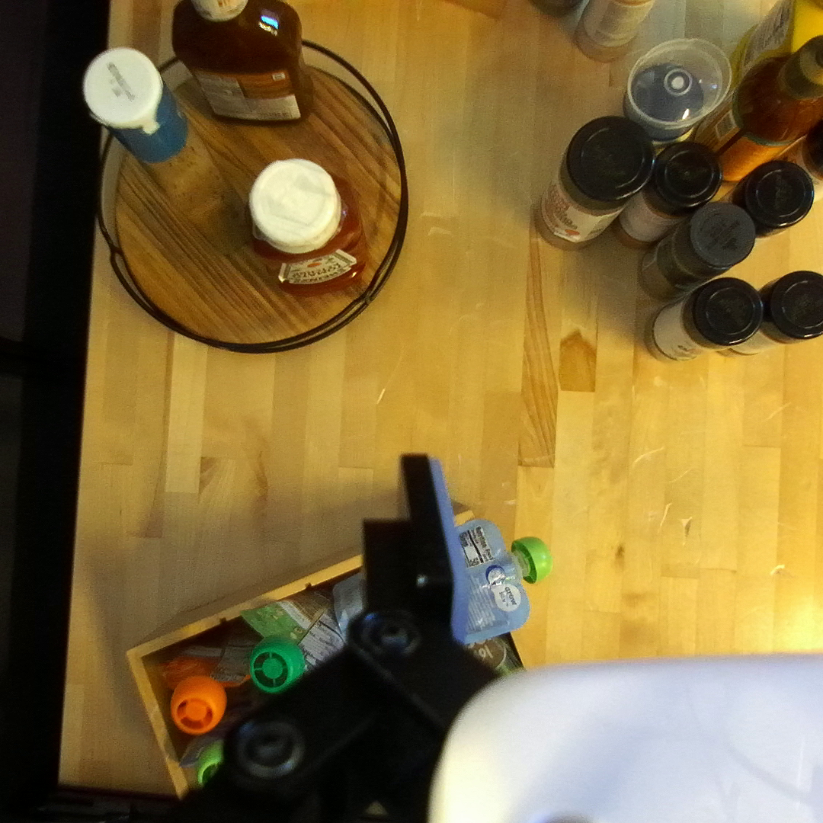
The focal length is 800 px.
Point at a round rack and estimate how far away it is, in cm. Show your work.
Location: (192, 273)
Opposite edges: (97, 223), (406, 180)
Span in pixels = √((406 - 97)² + (223 - 180)²) = 312 px
Physical span ≈ 25.0 cm
Distance = focal length · physical span / span in pixels = 800 · 25.0 / 312 = 64.1 cm
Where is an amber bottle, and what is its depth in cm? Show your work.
Location: (238, 35)
Opposite edges: (181, 61), (302, 61)
Span in pixels = 302 - 181 = 121 px
Physical span ≈ 8.0 cm
Distance = focal length · physical span / span in pixels = 800 · 8.0 / 121 = 52.9 cm
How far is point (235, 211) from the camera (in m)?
0.566
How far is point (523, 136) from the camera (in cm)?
63.7
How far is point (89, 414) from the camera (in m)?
0.663
